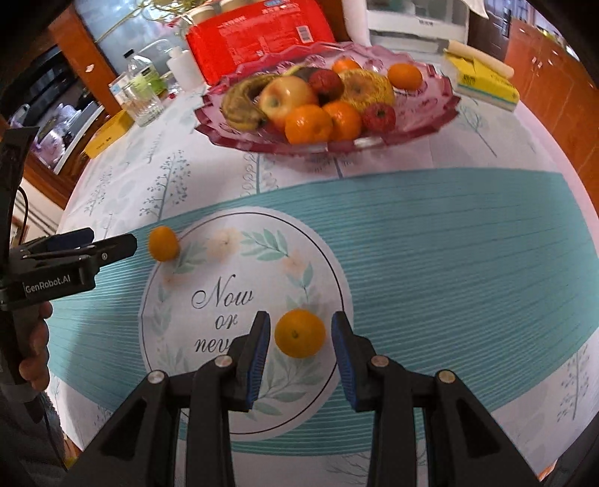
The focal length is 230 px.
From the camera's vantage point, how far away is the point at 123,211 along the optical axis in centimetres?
25.6

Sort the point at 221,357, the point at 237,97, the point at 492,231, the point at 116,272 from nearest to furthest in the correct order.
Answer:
the point at 221,357 < the point at 492,231 < the point at 237,97 < the point at 116,272

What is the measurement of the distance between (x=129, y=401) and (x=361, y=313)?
14.6 cm

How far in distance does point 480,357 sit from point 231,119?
291 millimetres

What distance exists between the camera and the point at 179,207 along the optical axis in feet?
0.751

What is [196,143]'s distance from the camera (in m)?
0.274

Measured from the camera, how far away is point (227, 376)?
2.79 inches

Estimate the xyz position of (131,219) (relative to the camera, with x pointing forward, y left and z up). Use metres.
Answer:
(0.244, 0.228, 0.051)

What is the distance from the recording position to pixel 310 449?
4.82 inches

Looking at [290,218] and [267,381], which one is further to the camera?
[290,218]

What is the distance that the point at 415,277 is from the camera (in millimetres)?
157

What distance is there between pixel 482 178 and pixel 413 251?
0.433 ft

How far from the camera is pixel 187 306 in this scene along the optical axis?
18.1 cm

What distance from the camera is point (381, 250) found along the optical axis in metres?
0.170

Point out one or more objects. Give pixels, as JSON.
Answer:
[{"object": "yellow book", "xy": [483, 84]}, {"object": "pink glass fruit dish", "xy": [442, 100]}]

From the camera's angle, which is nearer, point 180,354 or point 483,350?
point 483,350

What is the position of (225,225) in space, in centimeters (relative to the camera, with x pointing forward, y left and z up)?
(20.5, 7.1, 3.0)

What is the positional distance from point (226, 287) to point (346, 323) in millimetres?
113
